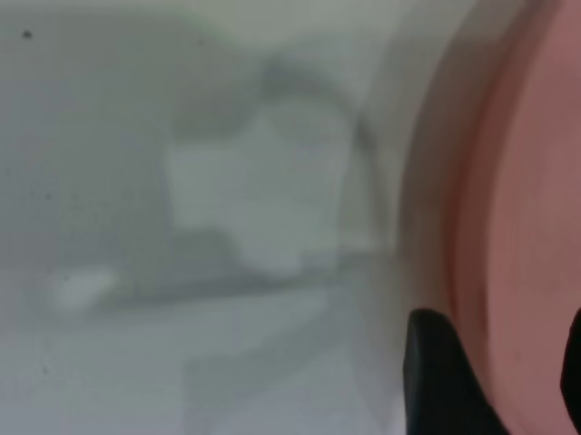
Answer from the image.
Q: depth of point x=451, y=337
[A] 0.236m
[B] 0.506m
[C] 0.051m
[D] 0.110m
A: D
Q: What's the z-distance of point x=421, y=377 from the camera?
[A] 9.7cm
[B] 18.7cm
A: A
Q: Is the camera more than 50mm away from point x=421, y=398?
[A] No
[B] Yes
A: B
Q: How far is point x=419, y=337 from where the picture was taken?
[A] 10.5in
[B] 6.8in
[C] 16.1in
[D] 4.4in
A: D
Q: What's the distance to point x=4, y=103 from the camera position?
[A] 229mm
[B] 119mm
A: B
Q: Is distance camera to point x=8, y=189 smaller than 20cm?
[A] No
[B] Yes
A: B
